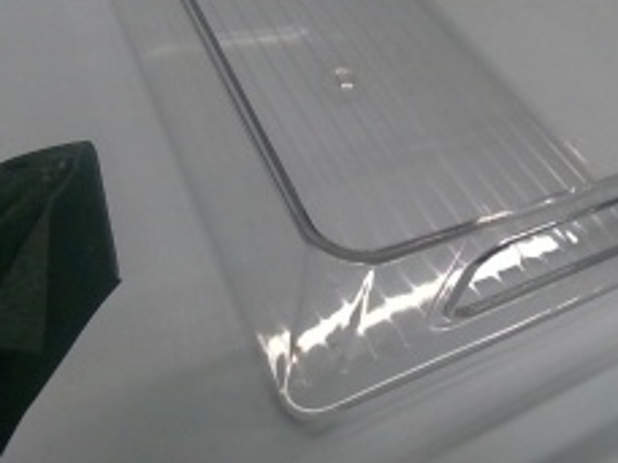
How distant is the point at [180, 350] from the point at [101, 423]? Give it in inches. 1.5 in.
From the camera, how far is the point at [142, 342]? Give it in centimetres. 23.2 cm.
